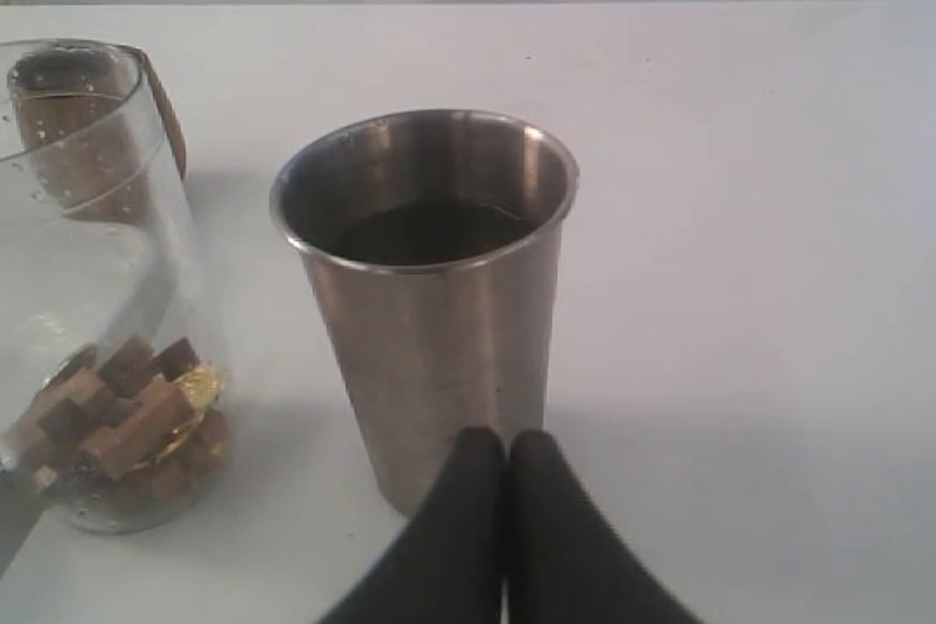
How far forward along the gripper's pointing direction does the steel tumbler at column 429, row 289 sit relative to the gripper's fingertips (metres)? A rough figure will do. Roughly 0.10 m ahead of the tips.
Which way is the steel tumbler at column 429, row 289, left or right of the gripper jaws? Left, I think.
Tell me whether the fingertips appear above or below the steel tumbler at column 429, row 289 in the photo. The fingertips appear below the steel tumbler at column 429, row 289 in the photo.
